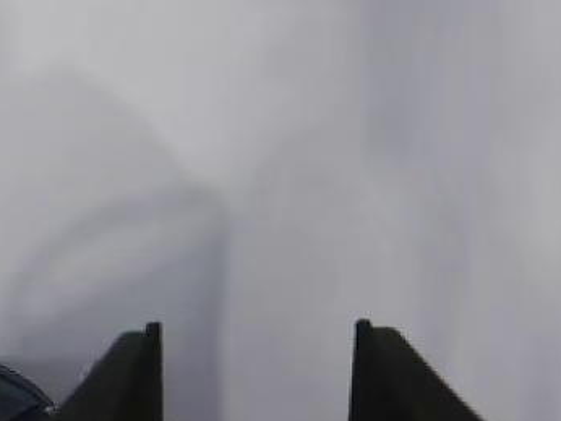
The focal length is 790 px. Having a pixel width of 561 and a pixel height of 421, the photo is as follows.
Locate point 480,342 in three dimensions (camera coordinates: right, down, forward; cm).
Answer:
(8.1, 5.4, 32.6)

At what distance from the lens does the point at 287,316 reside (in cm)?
33.3

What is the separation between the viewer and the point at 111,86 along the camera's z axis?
0.366 meters

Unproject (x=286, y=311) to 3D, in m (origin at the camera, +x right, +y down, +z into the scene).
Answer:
(0.002, 0.043, 0.334)

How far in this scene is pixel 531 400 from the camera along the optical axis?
31.9 cm

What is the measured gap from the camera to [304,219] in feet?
1.129

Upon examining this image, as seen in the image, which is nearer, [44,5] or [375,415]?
[375,415]

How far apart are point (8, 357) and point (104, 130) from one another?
0.108 m

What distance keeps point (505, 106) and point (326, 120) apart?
78 mm

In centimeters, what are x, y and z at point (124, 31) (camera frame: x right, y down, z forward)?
(-7.3, -8.4, 37.3)

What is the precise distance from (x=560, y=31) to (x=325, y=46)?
104 millimetres

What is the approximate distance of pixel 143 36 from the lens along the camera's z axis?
372mm

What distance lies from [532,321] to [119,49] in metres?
0.219

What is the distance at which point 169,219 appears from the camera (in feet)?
1.141

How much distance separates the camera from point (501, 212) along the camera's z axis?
0.341 m

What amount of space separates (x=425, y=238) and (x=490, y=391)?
0.067m

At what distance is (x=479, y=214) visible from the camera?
34.1cm

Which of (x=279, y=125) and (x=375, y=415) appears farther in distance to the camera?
(x=279, y=125)

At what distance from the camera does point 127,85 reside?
1.200 ft

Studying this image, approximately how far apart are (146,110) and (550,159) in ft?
0.587
